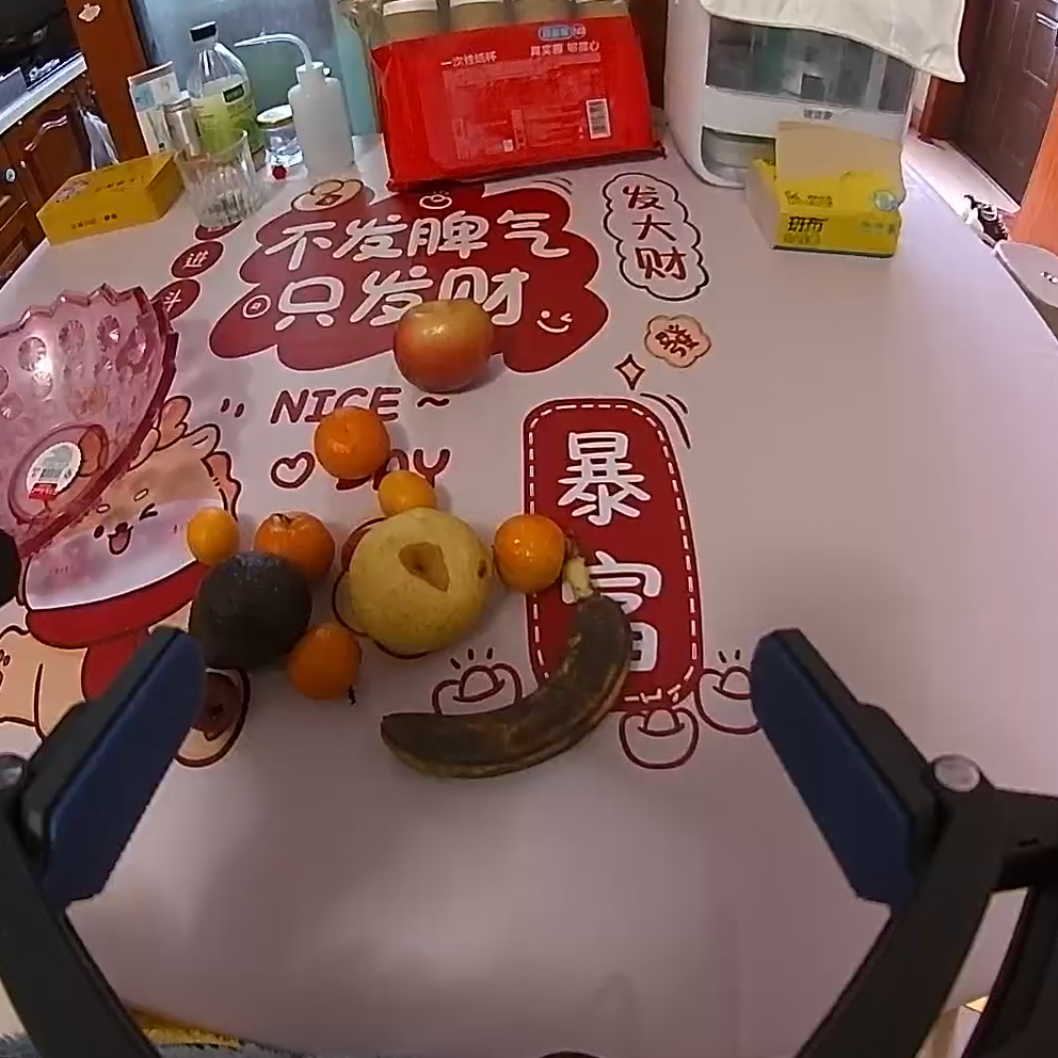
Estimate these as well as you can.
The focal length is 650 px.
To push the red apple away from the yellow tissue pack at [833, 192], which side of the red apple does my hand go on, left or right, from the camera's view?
Right.
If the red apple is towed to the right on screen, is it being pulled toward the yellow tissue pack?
Yes.
